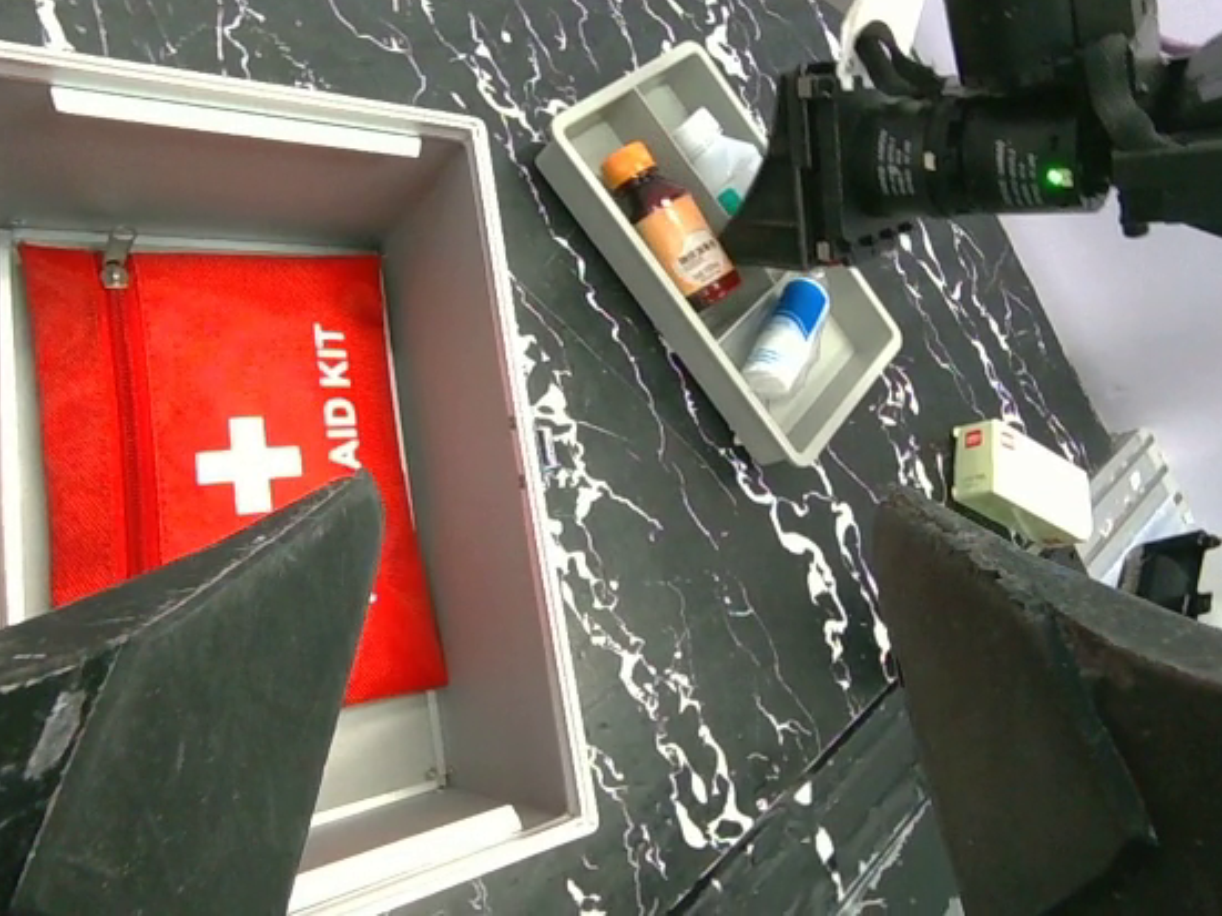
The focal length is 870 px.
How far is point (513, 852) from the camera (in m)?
0.255
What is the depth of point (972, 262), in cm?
70.2
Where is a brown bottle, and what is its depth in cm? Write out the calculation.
Location: (664, 216)
Edges: (620, 148), (719, 298)
Size in the image = sqrt((719 - 620)^2 + (298 - 148)^2) = 180 px
True size ≈ 10.0 cm
Depth = focal length * true size / size in the image = 870 * 10.0 / 180 = 48.3 cm
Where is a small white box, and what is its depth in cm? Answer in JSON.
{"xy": [1010, 477], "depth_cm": 59.3}
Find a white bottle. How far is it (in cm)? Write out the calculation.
Location: (724, 160)
Edges: (699, 176), (739, 140)
Size in the image = sqrt((739 - 699)^2 + (176 - 140)^2) = 54 px
True size ≈ 3.4 cm
Depth = focal length * true size / size in the image = 870 * 3.4 / 54 = 54.8 cm
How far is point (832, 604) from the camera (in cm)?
51.8
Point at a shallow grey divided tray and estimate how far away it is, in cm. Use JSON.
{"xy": [644, 105], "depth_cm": 50.8}
